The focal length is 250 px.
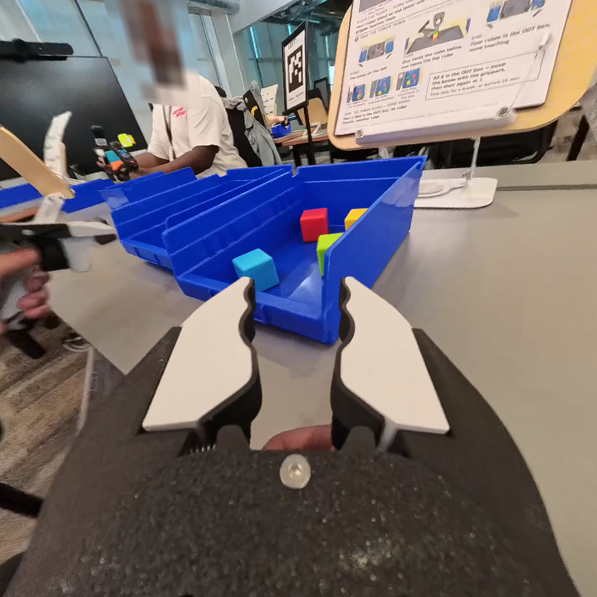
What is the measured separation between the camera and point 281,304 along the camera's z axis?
8.52 inches

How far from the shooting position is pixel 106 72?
117.38 inches

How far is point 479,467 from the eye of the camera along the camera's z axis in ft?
0.176

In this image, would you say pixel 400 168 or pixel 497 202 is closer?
pixel 400 168

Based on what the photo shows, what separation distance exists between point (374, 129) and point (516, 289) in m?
0.317

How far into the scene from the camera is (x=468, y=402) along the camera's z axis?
67 mm

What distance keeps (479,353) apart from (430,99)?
38.0 cm

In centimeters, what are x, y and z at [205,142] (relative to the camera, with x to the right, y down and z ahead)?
(-42.7, -72.0, 115.6)

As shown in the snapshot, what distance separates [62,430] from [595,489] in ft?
5.236

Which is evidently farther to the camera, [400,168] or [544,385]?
[400,168]

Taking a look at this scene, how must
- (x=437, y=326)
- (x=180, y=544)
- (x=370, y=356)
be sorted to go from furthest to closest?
(x=437, y=326) > (x=370, y=356) > (x=180, y=544)

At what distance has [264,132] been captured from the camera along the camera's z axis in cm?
135.5

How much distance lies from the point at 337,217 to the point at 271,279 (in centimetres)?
19.9

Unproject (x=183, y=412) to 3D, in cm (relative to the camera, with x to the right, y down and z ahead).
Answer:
(-2.9, 2.9, 6.4)

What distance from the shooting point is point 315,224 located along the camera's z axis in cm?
40.2

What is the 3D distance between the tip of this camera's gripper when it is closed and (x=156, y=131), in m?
1.630

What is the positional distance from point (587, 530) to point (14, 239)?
472mm

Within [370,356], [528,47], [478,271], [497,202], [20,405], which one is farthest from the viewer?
[20,405]

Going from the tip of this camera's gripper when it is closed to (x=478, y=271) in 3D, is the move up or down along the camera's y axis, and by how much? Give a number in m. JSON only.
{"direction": "up", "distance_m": 0.021}

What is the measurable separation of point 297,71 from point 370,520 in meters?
1.686

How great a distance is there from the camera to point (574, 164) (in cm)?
48.2

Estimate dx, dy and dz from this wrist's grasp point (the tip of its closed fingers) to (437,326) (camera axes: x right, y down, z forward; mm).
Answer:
(129, 35, 88)

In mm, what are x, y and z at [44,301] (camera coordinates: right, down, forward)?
(-305, 3, 302)

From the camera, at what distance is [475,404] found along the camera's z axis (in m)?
0.066

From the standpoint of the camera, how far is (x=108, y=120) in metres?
3.109

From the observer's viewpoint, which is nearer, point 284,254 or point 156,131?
point 284,254

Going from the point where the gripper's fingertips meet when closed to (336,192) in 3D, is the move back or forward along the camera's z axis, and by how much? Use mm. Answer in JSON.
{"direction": "forward", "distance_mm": 279}
